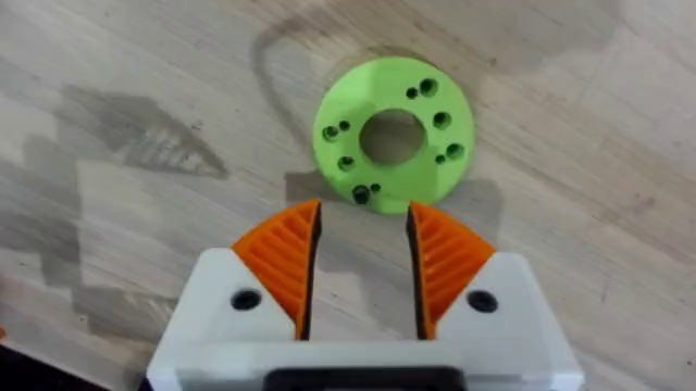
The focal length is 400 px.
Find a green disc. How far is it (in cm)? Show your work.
Position in the image: (393, 83)
Edge pixels: (313, 135), (473, 135)
Size in the image = 473 − 313 = 160 px
Real size ≈ 8.9 cm
Depth = focal length × real size / size in the image = 400 × 8.9 / 160 = 22.2 cm
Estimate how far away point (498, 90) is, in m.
0.227
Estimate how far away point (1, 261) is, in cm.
28.4
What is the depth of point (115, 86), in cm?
23.6
